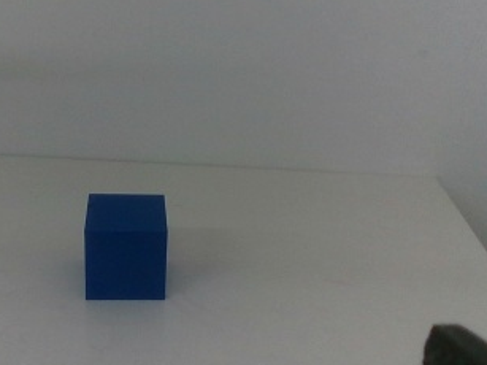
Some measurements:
Prompt: With the gripper opened to 7 cm, will the blue cube fit between the fingers?
(A) No (B) Yes
Response: B

Prompt: Checking: how far is the blue cube from my camera right now?
(A) 87 cm (B) 43 cm (C) 22 cm
Response: B

